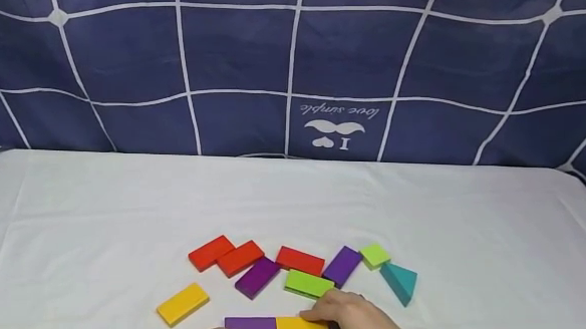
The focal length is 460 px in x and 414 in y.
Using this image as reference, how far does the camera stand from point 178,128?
0.72 metres

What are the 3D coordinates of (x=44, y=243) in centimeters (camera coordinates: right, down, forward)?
(-34.6, 12.4, 60.0)

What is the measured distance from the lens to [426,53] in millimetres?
626

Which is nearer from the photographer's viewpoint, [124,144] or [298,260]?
[298,260]

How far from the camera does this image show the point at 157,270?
59.1 centimetres

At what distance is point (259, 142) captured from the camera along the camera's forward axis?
0.79 meters

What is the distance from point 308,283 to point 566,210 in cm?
41.3

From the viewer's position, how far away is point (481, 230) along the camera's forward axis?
2.307ft

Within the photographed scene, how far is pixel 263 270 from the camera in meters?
0.61

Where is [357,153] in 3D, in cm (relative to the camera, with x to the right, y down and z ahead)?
(10.3, -2.1, 78.6)

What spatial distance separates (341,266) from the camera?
62.7 cm

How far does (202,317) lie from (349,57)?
1.375 ft

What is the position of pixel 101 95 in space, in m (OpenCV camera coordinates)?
(-0.275, -0.111, 0.629)

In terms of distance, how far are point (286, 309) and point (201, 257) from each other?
132mm

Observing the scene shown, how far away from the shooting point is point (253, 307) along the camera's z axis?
22.43 inches

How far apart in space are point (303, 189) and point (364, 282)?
6.89 inches

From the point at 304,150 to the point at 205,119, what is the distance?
0.18 metres

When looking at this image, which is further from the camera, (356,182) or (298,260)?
(356,182)

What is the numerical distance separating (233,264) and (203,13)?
368 mm

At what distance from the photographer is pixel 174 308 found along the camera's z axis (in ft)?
1.80
